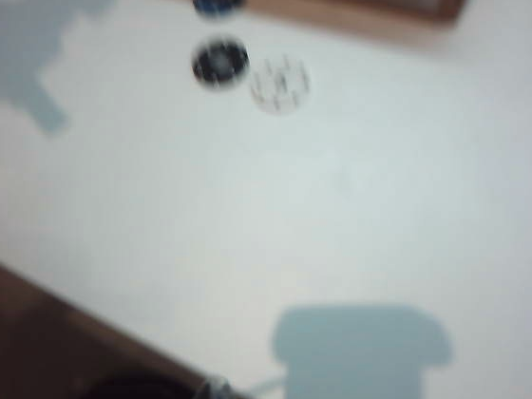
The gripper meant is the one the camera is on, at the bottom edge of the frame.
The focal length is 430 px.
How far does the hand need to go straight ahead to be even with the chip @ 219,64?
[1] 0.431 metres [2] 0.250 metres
[2] 0.250 metres
